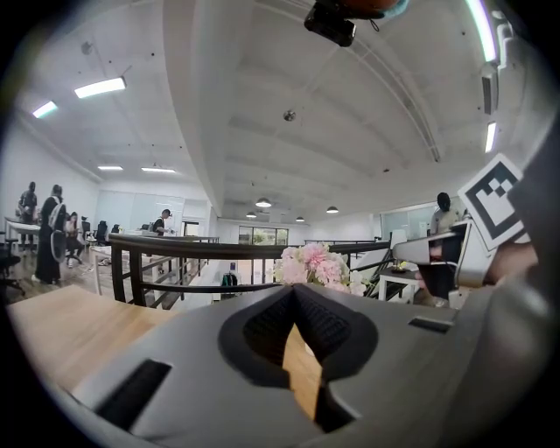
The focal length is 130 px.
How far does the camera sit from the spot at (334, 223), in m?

6.06 m

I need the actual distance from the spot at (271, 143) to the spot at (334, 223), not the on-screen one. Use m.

4.44 m

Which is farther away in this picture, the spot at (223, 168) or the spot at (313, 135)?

the spot at (223, 168)

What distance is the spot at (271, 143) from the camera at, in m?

3.21 m

